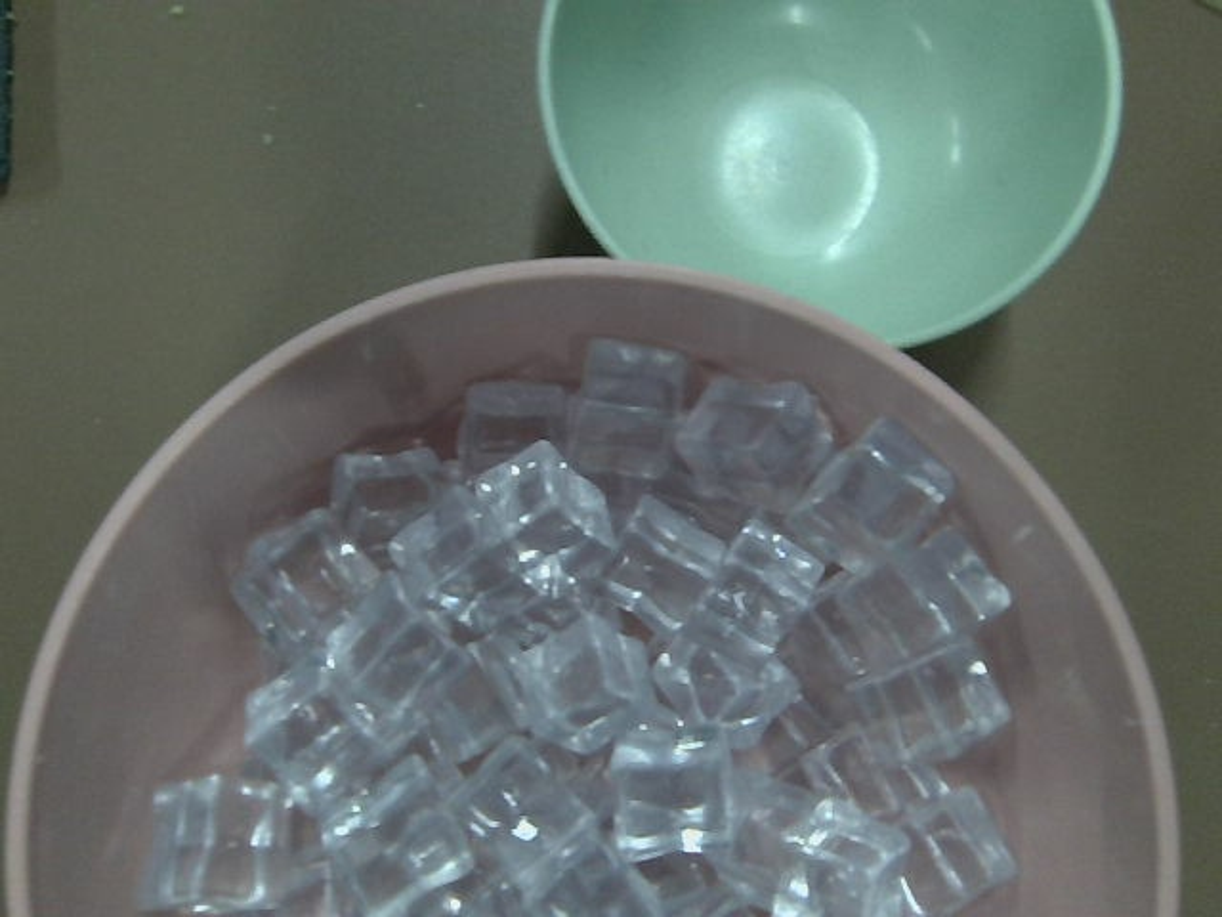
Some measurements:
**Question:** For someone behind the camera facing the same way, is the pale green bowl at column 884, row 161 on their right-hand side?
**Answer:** yes

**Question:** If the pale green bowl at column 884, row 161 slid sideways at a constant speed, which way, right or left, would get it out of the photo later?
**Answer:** left

